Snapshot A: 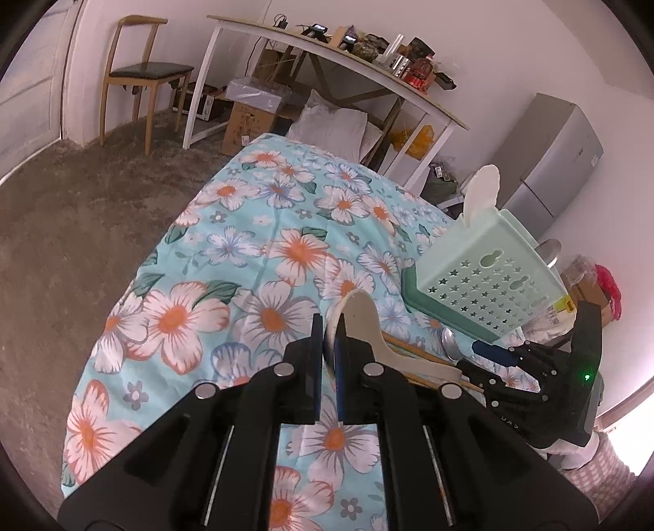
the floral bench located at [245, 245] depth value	21 cm
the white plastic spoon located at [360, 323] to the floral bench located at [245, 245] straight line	12 cm
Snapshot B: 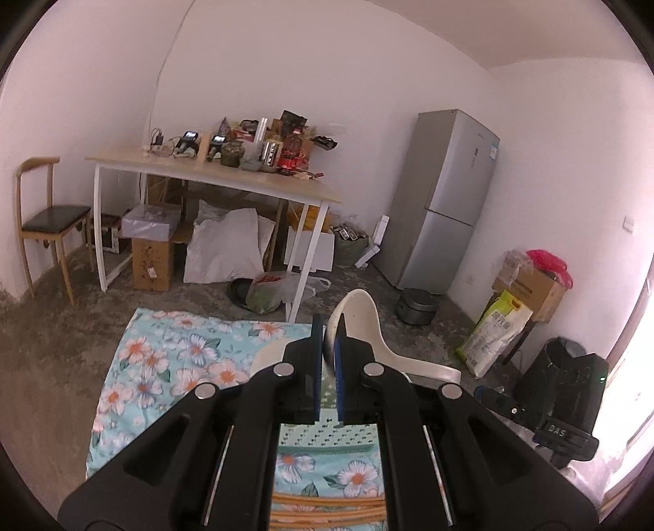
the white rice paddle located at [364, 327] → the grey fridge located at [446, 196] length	200 cm
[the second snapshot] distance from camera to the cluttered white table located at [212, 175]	87 cm
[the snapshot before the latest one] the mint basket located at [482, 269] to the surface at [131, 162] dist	133 cm
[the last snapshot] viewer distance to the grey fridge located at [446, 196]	181 cm
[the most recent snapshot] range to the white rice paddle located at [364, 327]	14 cm
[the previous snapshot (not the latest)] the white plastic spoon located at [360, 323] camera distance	13 cm
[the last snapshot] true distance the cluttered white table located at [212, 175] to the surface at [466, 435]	103 cm
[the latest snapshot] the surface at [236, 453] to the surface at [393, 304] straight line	195 cm
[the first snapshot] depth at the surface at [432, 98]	164 cm
